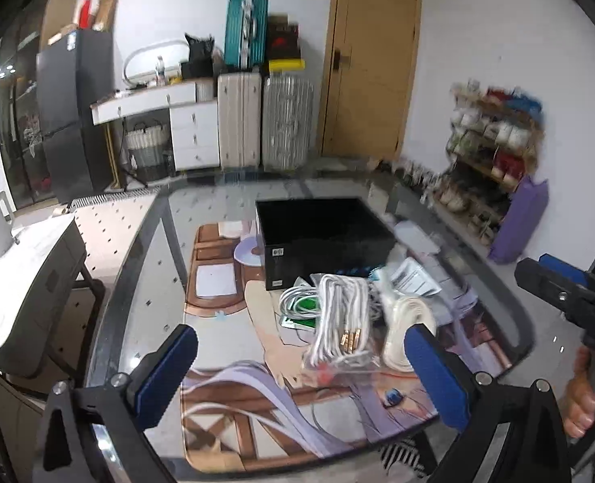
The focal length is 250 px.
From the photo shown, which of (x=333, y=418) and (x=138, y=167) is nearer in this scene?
(x=333, y=418)

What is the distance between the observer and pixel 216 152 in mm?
1660

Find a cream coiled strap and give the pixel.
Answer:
[405,325]

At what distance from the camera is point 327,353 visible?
0.695 ft

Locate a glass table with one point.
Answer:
[150,300]

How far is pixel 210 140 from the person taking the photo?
1.590m

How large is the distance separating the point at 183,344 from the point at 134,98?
1883 millimetres

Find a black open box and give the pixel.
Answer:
(324, 236)

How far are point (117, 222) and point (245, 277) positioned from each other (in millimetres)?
1359

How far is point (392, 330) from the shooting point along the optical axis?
0.775 ft

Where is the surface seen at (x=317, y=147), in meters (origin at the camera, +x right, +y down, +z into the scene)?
(0.186, -0.899, 2.259)

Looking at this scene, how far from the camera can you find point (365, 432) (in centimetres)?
17.7

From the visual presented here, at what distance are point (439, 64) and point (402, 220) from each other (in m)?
2.118

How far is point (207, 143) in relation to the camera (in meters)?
1.599

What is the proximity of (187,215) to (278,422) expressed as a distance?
0.425 m

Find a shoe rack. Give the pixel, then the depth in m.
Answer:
[494, 147], 1.153 m

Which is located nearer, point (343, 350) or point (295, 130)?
point (343, 350)

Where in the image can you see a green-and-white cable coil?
(299,308)

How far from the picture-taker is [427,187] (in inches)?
70.94

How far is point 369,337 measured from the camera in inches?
8.72

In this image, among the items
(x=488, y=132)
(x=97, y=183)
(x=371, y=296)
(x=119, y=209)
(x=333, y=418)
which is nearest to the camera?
(x=333, y=418)

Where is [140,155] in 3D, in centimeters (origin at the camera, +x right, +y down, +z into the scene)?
(-121.4, -67.7, 156.1)
